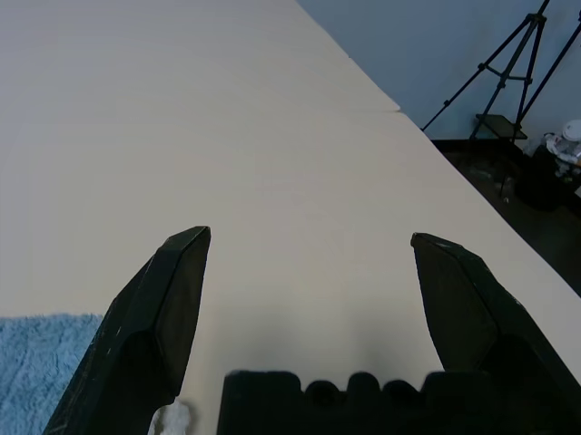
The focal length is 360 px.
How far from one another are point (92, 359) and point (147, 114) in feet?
1.064

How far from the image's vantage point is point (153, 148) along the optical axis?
1.014ft

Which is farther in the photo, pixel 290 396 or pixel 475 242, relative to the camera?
pixel 475 242

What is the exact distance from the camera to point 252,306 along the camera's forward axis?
0.207m

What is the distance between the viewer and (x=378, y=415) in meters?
0.062

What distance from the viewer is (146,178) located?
280 mm

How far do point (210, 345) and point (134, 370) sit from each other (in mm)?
123

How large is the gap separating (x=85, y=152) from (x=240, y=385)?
29.3 cm

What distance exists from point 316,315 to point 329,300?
13mm

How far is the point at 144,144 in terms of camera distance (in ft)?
1.022

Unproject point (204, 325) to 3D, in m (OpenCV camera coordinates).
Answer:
(-0.045, 0.060, 0.197)

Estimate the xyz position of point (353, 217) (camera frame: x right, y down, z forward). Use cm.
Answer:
(5.1, 0.0, 26.9)

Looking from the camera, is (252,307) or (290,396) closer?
(290,396)

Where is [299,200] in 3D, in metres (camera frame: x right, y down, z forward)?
(0.010, -0.013, 0.277)

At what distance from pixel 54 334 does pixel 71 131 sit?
20.8 centimetres

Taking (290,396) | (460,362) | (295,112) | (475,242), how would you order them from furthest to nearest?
(295,112) > (475,242) > (460,362) > (290,396)

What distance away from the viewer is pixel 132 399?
0.070 meters

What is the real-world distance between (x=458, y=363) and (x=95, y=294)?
0.188m

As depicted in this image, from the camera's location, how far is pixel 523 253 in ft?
0.845

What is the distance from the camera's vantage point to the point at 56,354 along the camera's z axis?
16.9 centimetres

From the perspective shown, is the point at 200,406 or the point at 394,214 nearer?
the point at 200,406

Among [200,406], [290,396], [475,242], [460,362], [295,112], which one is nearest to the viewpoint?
[290,396]

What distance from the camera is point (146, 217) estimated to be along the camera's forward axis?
9.83 inches
